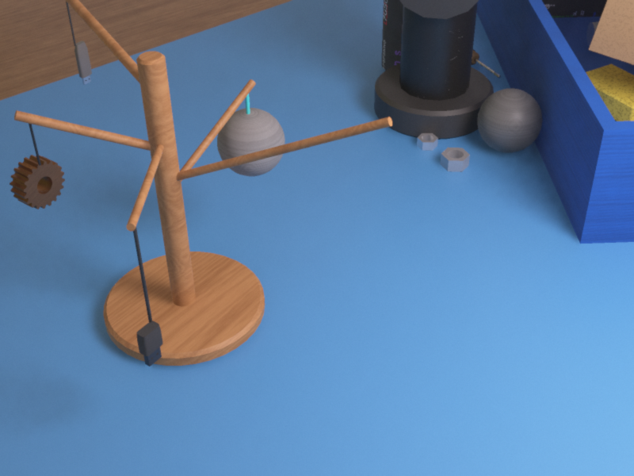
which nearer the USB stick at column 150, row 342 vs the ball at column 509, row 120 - The USB stick.
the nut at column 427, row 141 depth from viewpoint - 94.1 cm.
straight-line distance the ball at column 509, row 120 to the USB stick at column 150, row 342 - 47.0 cm.
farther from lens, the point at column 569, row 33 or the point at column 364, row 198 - The point at column 569, row 33.
